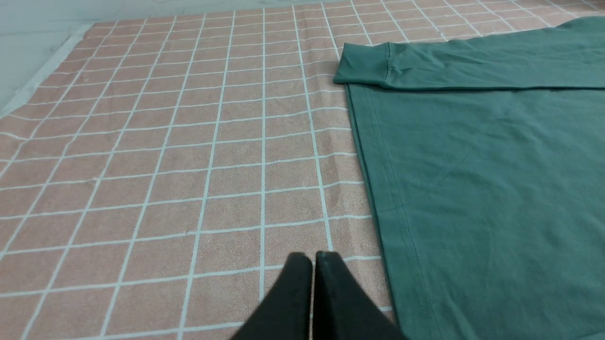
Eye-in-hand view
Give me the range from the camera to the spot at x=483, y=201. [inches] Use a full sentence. Seen from the camera, the spot at x=483, y=201 lies at a depth of 12.6 in.
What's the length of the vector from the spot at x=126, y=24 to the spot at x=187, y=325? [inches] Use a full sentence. The distance of the spot at x=126, y=24 from the spot at x=187, y=325 is about 23.3 in.
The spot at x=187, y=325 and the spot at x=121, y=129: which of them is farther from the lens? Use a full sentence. Of the spot at x=187, y=325 and the spot at x=121, y=129, the one with the larger depth is the spot at x=121, y=129.
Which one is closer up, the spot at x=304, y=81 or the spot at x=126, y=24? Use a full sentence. Comparing how far the spot at x=304, y=81 and the spot at x=126, y=24 are from the camera, the nearer is the spot at x=304, y=81.
